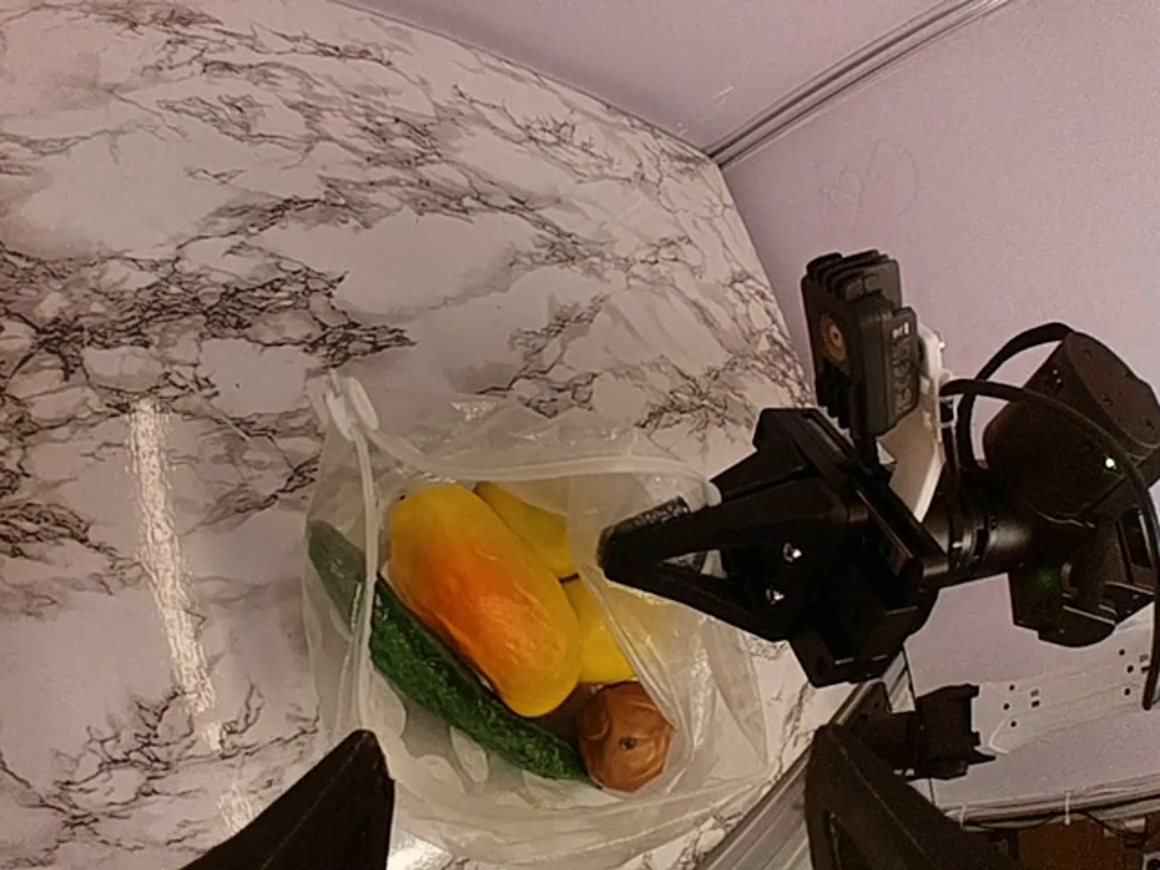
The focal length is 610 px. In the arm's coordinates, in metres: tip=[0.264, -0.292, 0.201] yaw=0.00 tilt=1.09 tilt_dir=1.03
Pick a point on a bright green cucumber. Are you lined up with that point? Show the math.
Bright green cucumber: at (408, 653)
Where the gripper would land if it went straight down: (278, 715)
Offset right in the image ≈ 0.040 m
Offset up in the image ≈ 0.031 m
Image right, in the arm's axes = (cos(yaw), sin(yaw)) = (cos(0.00), sin(0.00)) = (1.000, 0.000)
Image up, in the arm's axes = (-sin(yaw), cos(yaw)) = (0.000, 1.000)
Move = offset right · image right + offset up · image up = 0.040 · (1.000, 0.000) + 0.031 · (0.000, 1.000) = (0.040, 0.031) m
Target = tip + move = (0.264, -0.292) + (0.040, 0.031) = (0.304, -0.261) m
Length of the move = √(0.040² + 0.031²) = 0.051 m
Lined up (within 0.02 m)? 0.051 ≥ 0.02, so no
